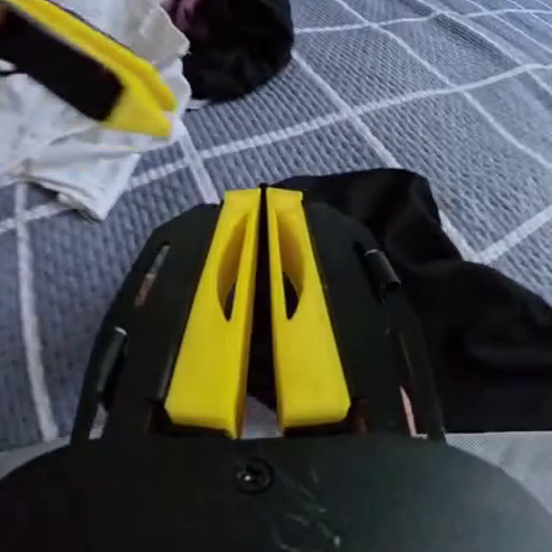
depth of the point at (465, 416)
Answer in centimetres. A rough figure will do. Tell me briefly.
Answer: Around 20 centimeters.
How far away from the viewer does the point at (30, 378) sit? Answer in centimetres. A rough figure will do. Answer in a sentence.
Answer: It's 21 centimeters away.
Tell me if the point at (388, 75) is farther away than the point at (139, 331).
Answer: yes
